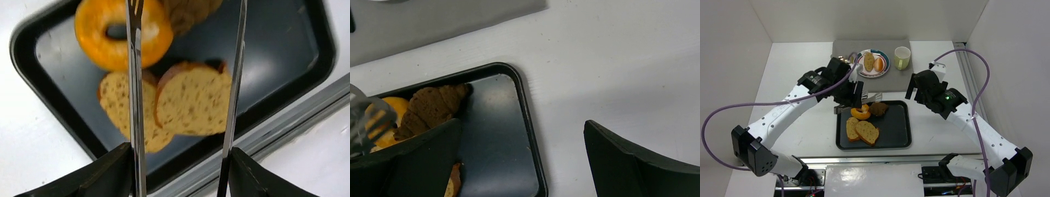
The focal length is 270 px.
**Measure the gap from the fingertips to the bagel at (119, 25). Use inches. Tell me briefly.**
It measures 7.6 inches.

